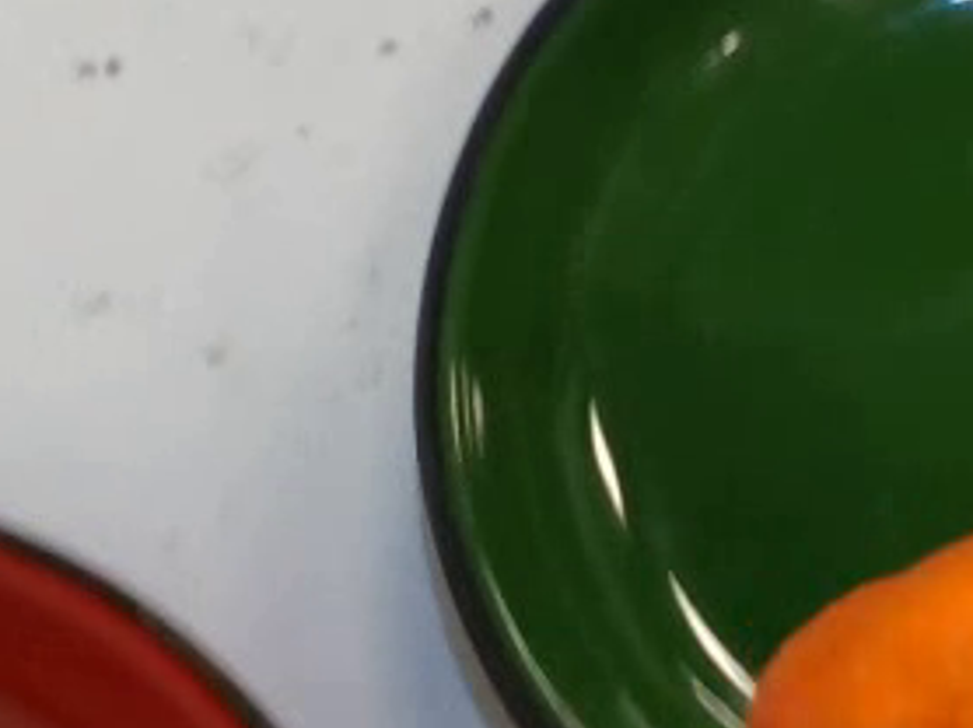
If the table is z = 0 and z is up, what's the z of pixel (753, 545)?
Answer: around 0.0 centimeters
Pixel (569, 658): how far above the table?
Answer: around 2.2 centimeters
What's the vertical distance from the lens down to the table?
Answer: around 32.9 centimeters
